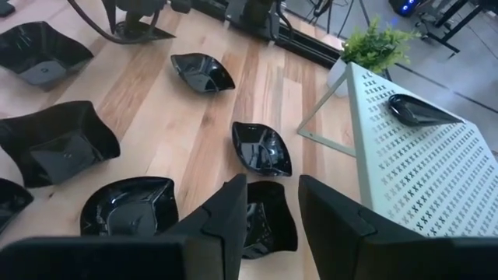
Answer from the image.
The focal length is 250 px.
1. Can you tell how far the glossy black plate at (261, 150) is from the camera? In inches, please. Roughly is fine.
14 inches
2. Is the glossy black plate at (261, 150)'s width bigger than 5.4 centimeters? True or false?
true
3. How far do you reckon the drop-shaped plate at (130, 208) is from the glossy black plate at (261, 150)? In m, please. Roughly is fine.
0.18 meters
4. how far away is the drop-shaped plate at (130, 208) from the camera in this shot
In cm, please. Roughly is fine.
26 centimeters
